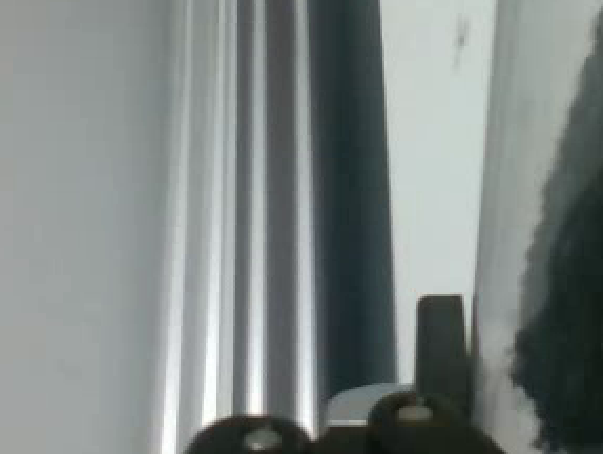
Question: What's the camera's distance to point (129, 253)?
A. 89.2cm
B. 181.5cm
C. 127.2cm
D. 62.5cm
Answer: D.

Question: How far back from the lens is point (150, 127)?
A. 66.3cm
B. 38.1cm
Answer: A.

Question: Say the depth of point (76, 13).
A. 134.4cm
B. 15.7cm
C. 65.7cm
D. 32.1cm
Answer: C.

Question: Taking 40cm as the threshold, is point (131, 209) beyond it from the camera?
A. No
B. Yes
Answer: B.

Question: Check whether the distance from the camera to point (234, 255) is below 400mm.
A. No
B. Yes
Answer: A.

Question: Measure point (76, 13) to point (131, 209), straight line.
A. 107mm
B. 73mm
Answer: A.

